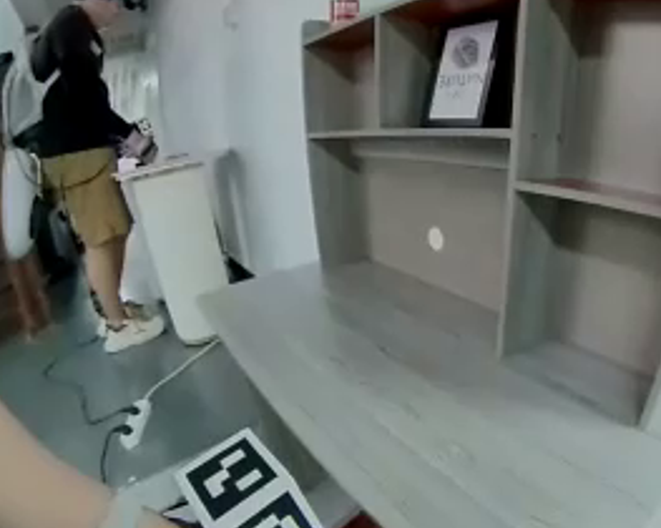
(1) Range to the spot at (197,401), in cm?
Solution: The spot at (197,401) sits about 136.9 cm away.
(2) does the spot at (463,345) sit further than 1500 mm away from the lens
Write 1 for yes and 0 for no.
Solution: 0
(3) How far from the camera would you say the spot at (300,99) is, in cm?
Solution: Its depth is about 128.9 cm.
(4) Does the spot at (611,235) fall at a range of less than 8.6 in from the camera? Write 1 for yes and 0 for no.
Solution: 0
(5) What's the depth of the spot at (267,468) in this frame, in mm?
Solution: About 237 mm from the camera.
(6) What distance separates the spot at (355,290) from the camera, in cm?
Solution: Depth: 89.2 cm.
